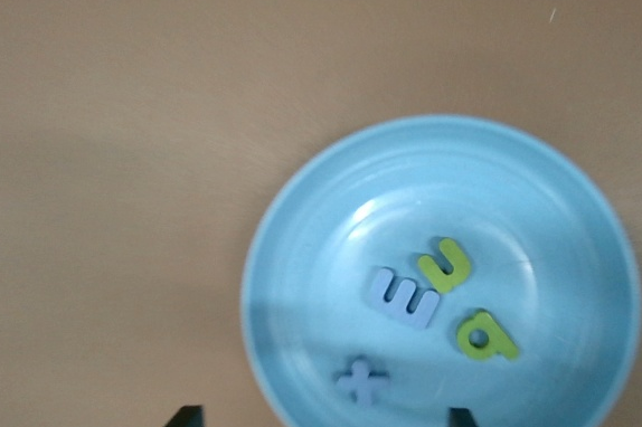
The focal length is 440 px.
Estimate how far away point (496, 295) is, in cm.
23.5
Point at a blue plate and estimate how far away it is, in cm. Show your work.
Position in the image: (572, 220)
Edges: (248, 354), (632, 252)
Span in pixels = √((632 − 248)² + (354 − 252)²) = 397 px
Real span ≈ 19.9 cm
Depth = focal length × real span / span in pixels = 440 × 19.9 / 397 = 22.1 cm
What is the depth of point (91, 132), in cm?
25.7
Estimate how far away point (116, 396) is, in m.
0.282
